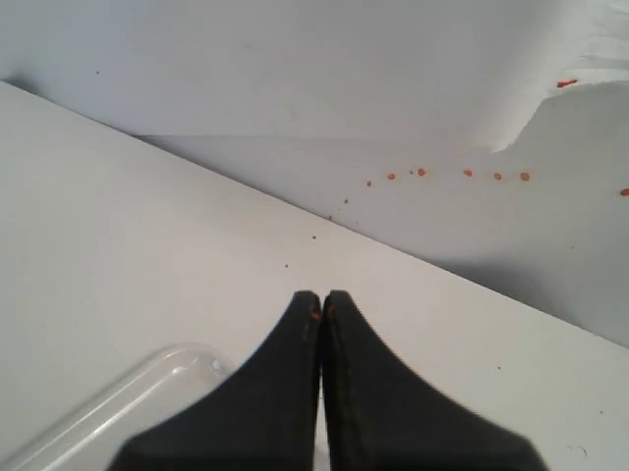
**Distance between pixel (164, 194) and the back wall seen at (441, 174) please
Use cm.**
27.5 cm

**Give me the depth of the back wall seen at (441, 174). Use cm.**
43.0 cm

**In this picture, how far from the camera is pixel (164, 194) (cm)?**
49.7 cm

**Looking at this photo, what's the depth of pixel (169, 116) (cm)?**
53.1 cm

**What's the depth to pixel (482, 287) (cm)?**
47.5 cm

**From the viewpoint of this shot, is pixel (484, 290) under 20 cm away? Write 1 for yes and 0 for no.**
0

